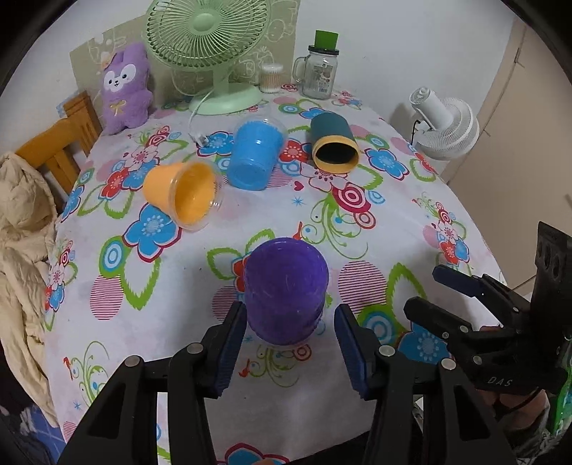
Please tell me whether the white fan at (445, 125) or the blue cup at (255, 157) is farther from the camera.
The white fan is further.
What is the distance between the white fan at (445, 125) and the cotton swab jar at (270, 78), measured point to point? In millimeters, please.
It's about 600 mm.
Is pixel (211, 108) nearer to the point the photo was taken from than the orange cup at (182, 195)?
No
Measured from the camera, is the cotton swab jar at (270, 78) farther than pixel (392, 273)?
Yes
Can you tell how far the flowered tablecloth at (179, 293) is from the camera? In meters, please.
About 0.199 m from the camera.
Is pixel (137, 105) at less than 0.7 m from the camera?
Yes
